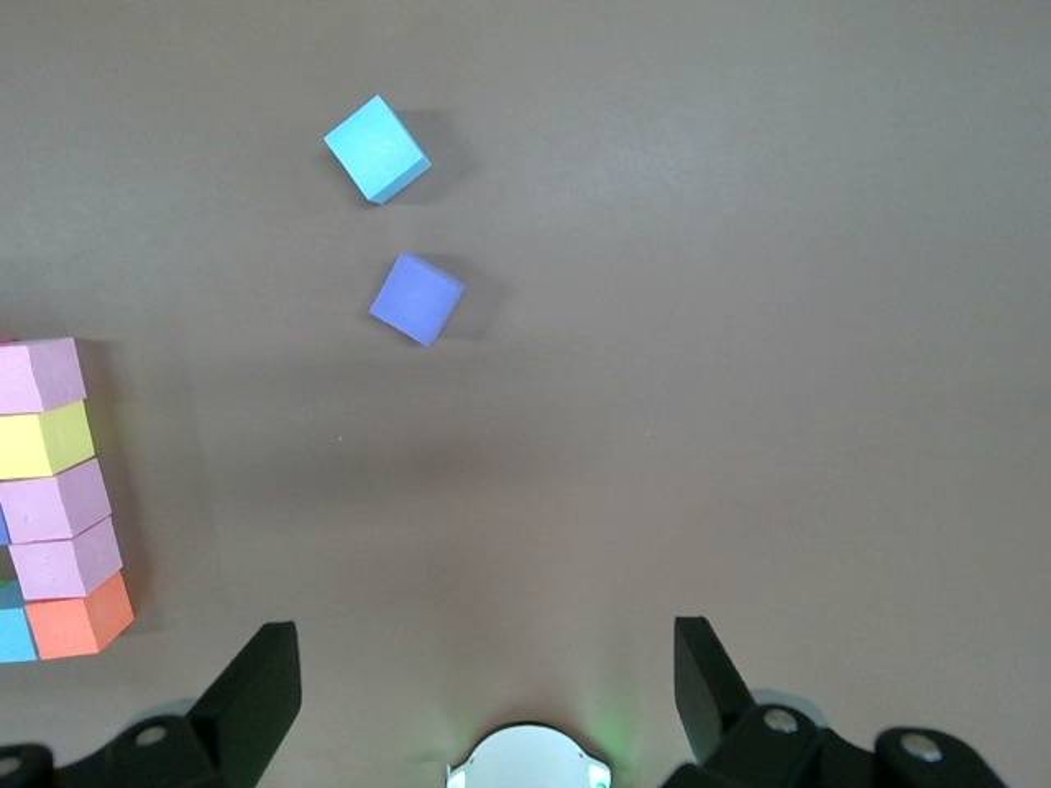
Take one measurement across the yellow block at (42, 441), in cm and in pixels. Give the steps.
Physical size ≈ 5.8 cm
Edge pixels: (37, 414), (49, 475)
Apparent size = √((49 − 37)² + (475 − 414)²) = 62 px
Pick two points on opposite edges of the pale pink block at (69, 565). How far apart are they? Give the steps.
Physical size ≈ 6.0 cm
Edge pixels: (62, 540), (78, 597)
Apparent size = √((78 − 62)² + (597 − 540)²) = 59 px
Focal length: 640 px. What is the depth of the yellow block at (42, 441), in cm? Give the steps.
Depth = focal length × physical size ÷ apparent size = 640 × 5.8 ÷ 62 = 59.9 cm
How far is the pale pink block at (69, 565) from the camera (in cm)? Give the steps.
Depth = focal length × physical size ÷ apparent size = 640 × 6.0 ÷ 59 = 65.1 cm
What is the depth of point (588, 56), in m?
0.562
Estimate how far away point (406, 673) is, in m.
0.708
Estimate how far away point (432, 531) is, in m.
0.667
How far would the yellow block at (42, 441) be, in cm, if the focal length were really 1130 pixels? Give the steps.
Depth = focal length × physical size ÷ apparent size = 1130 × 5.8 ÷ 62 = 105.7 cm
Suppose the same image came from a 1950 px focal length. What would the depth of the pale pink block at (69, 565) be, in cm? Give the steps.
Depth = focal length × physical size ÷ apparent size = 1950 × 6.0 ÷ 59 = 198.3 cm
